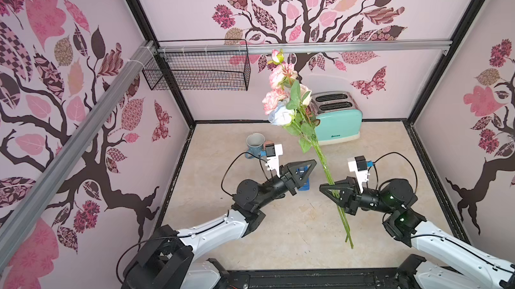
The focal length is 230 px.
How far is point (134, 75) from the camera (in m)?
0.78
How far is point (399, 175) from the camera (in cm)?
102.5
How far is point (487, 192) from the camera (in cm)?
81.0
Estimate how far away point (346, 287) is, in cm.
75.4
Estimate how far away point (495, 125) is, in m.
0.77
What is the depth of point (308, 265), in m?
0.81
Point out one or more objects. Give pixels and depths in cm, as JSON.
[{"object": "black wire basket", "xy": [162, 71], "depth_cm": 98.0}]
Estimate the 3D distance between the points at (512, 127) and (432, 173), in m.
0.42
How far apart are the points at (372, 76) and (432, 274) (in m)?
0.82
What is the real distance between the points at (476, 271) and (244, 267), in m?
0.65
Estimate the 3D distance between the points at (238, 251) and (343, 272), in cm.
37.0
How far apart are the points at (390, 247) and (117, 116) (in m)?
1.03
